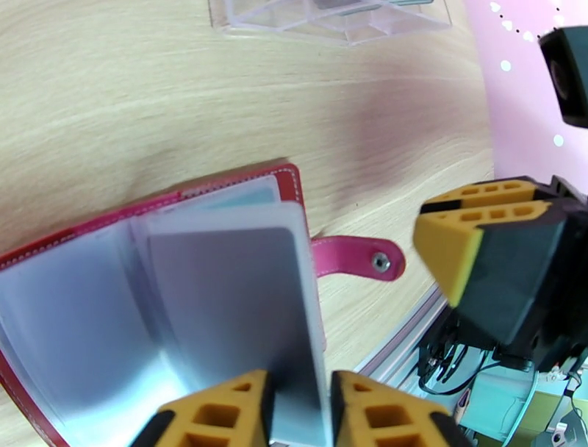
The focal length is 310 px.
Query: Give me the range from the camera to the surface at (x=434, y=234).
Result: About 4.8 inches
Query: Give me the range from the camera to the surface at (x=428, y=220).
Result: About 4.9 inches
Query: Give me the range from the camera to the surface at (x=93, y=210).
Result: About 3.5 inches
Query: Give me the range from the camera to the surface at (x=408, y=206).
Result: About 9.0 inches
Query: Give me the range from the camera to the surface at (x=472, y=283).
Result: About 4.2 inches
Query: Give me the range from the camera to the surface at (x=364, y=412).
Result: About 2.6 inches
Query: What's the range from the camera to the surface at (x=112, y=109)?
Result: About 3.5 inches
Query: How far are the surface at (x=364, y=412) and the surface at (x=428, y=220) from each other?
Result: About 3.4 inches
